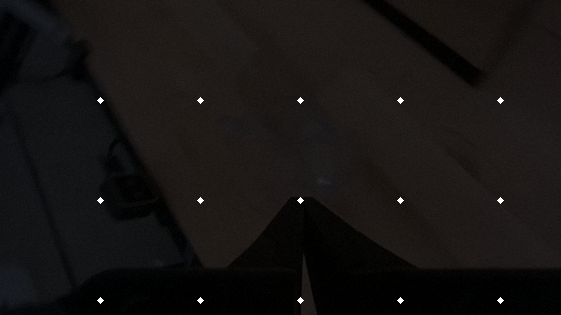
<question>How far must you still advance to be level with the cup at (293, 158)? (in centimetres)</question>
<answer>13.8 cm from the fingertips.</answer>
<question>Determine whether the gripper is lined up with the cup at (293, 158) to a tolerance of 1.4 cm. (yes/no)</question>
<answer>No.</answer>
